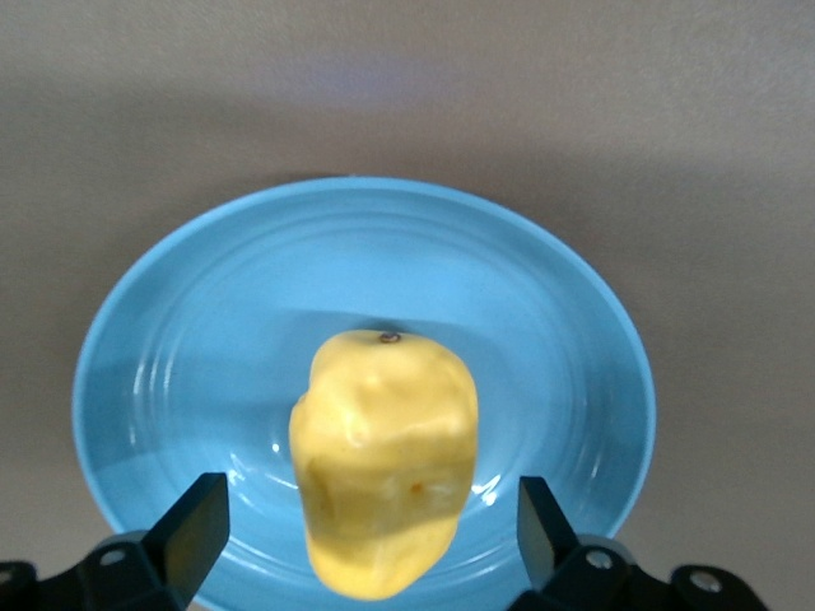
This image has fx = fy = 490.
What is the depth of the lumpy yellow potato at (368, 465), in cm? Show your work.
Real size ≈ 5.3 cm
Endpoints: (293, 465), (475, 465)
Size in the image = 475 − 293 = 182 px
Depth = focal length × real size / size in the image = 490 × 5.3 / 182 = 14.3 cm
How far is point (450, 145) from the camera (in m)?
0.152
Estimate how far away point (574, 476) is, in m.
0.188
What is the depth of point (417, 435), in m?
0.135
